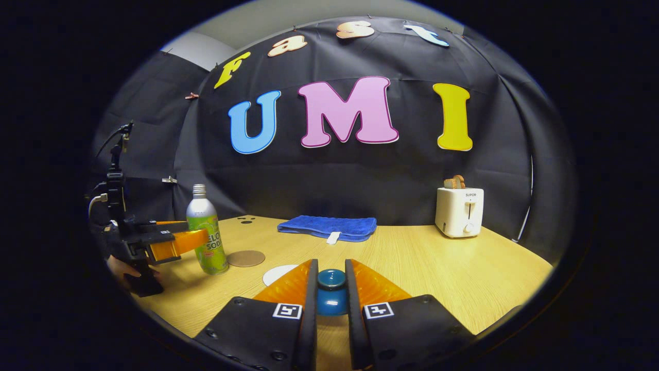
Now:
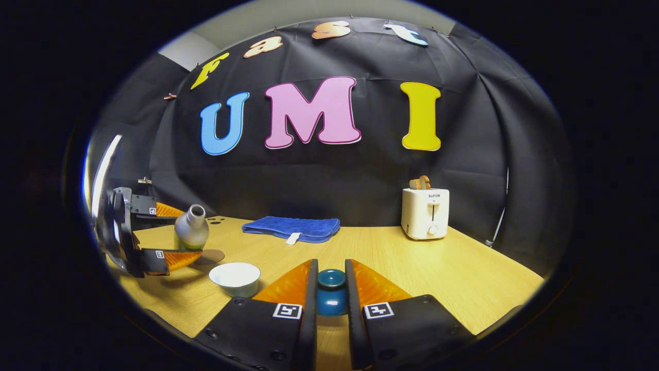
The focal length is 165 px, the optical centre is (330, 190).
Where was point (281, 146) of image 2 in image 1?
[319, 144]
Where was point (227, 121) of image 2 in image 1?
[259, 120]
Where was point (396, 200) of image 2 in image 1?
[431, 199]
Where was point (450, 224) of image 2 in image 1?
[483, 223]
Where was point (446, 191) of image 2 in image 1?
[480, 191]
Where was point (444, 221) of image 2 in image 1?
[478, 220]
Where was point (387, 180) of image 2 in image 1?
[422, 179]
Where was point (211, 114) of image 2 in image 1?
[240, 112]
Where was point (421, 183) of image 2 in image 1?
[456, 182]
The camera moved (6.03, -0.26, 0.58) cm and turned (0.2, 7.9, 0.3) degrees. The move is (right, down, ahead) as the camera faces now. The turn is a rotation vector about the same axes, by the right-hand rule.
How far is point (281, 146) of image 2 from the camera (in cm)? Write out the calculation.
Same point in image 1: (319, 144)
Lens distortion: too large to triangulate
Depth by eye ≈ 63.7 cm
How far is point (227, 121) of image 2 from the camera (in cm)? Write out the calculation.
Same point in image 1: (259, 120)
Lens distortion: too large to triangulate
Depth by eye ≈ 63.4 cm
